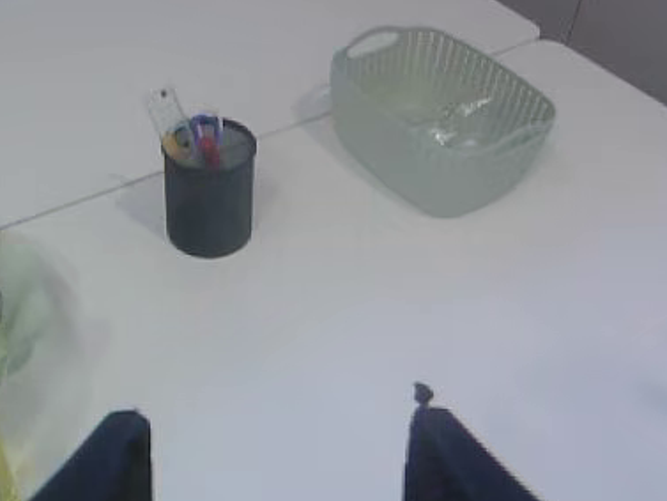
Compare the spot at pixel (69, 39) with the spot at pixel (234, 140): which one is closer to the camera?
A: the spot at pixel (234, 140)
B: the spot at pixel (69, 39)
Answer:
A
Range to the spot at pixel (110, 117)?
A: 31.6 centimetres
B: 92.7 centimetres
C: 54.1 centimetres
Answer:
B
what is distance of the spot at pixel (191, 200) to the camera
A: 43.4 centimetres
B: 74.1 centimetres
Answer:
B
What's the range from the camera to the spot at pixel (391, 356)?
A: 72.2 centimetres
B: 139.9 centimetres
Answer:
A
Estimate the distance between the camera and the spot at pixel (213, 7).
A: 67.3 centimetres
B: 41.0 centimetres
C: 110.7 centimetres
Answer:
C
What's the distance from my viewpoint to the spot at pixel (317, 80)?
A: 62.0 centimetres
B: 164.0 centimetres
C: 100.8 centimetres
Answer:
C
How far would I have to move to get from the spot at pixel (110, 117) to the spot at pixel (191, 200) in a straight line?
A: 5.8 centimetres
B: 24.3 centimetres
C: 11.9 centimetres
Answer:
B
